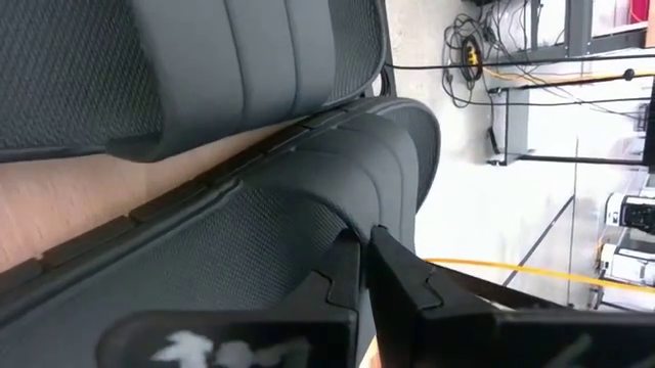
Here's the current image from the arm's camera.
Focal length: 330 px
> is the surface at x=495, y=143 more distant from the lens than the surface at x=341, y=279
yes
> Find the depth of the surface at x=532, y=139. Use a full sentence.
The distance between the camera and the surface at x=532, y=139 comes out to 8.5 ft.
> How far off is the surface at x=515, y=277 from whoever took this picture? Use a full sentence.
The camera sees the surface at x=515, y=277 at a depth of 9.5 ft.
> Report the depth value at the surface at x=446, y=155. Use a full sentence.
The photo places the surface at x=446, y=155 at a depth of 6.6 ft.
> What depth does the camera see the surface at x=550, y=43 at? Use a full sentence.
The estimated depth of the surface at x=550, y=43 from the camera is 6.8 ft.
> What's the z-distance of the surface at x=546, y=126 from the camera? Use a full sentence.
The camera is separated from the surface at x=546, y=126 by 9.0 ft.
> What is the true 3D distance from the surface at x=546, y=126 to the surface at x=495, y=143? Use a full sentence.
The direct distance between the surface at x=546, y=126 and the surface at x=495, y=143 works out to 2.6 ft.
